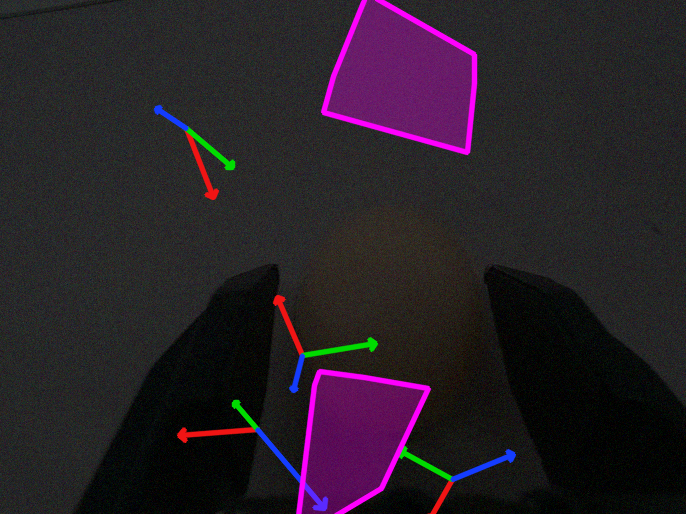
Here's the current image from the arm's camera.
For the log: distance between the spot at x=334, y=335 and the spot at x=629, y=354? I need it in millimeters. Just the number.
49
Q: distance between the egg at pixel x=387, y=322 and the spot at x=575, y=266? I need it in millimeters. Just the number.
64
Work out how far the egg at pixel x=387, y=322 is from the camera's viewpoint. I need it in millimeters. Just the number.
78
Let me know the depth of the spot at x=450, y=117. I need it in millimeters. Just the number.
142
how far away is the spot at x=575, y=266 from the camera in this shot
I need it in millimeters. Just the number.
111
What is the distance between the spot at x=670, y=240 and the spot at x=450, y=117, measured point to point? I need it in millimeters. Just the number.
74
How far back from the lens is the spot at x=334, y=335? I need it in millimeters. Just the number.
80
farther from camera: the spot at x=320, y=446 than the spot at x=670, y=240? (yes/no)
No
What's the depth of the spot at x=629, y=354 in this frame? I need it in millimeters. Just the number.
64
